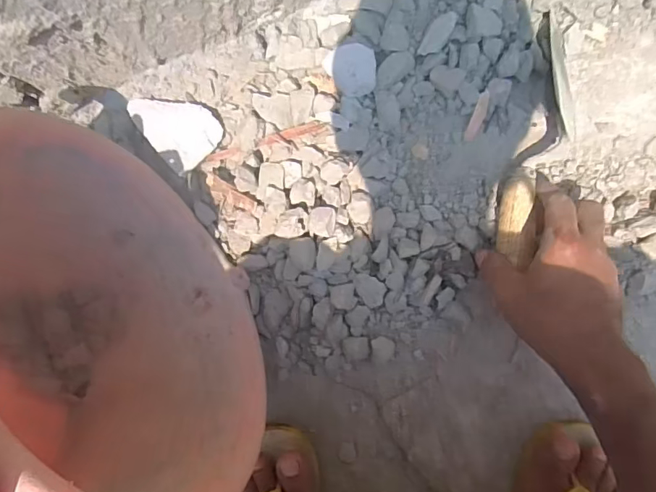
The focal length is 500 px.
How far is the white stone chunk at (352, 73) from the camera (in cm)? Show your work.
Edge pixels: (349, 43), (349, 97)
Physical span ≈ 4.5 cm
Span in pixels = 97 - 43 = 54 px
Distance from the camera = focal length · physical span / span in pixels = 500 · 4.5 / 54 = 41.7 cm
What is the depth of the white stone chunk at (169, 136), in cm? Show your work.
Edge pixels: (131, 99), (195, 168)
Physical span ≈ 8.2 cm
Span in pixels = √((195 - 131)² + (168 - 99)²) = 94 px
Distance from the camera = focal length · physical span / span in pixels = 500 · 8.2 / 94 = 43.6 cm
